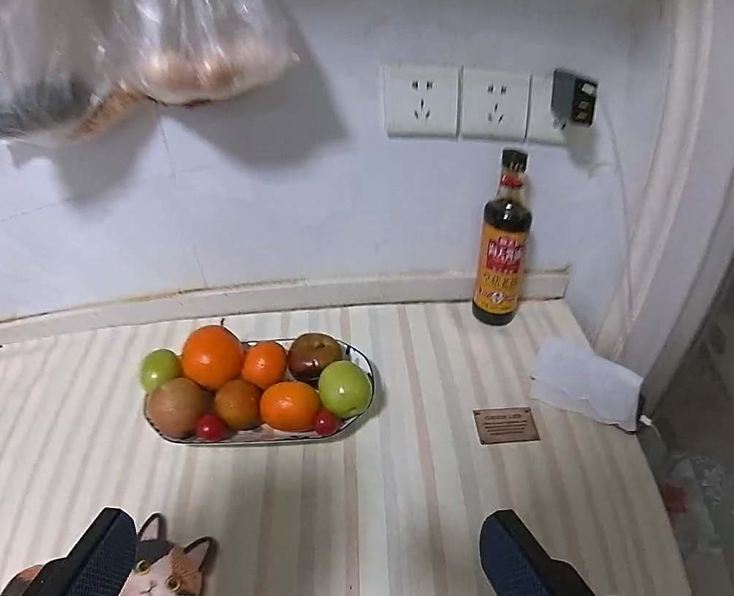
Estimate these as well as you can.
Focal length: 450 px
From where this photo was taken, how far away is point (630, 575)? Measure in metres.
0.335 metres.
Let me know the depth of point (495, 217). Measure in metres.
0.541 metres.
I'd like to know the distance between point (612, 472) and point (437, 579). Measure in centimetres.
24.1 centimetres.
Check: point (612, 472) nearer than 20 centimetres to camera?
No.
